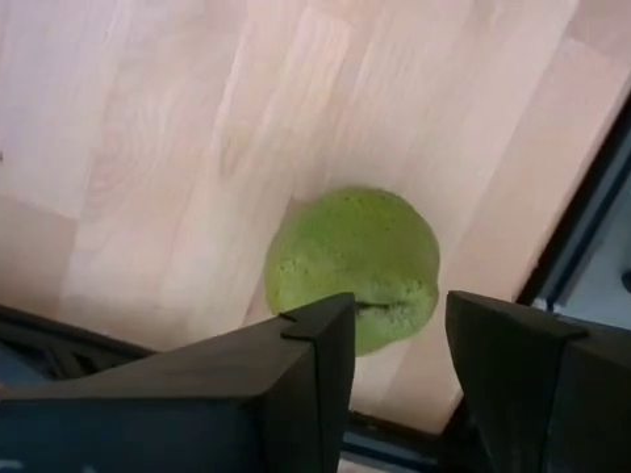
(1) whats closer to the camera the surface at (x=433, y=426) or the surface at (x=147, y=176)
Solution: The surface at (x=147, y=176).
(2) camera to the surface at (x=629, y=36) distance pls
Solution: 19.7 cm.
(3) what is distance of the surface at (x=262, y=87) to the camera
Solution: 20.4 cm.
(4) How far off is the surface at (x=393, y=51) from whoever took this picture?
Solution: 19.8 cm.
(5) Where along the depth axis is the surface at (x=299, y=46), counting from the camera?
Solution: 19.8 cm.
